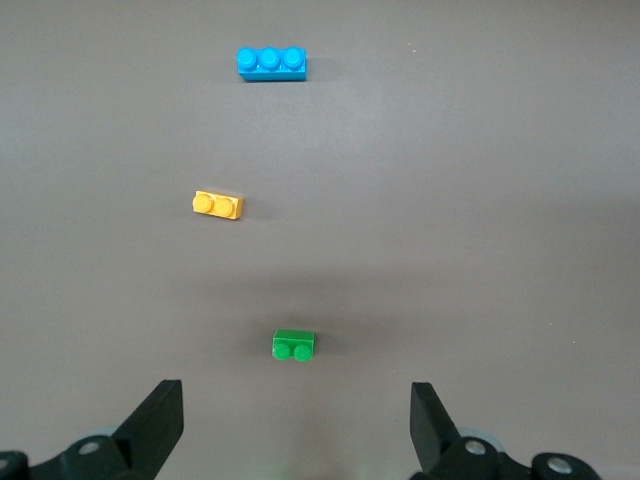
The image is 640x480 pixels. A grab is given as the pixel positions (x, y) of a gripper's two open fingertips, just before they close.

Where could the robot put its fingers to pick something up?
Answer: [[217, 220], [222, 188]]

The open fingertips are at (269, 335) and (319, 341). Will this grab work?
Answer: Yes

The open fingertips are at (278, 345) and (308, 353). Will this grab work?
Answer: No

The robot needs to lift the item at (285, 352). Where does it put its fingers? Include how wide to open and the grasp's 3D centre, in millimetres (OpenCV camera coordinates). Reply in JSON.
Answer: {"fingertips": [[270, 355], [320, 334]], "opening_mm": 88, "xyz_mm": [-44, 159, 614]}

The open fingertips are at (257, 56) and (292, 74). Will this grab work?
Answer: No

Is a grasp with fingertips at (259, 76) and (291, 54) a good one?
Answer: No

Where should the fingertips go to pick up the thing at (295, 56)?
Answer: [[273, 86], [277, 45]]

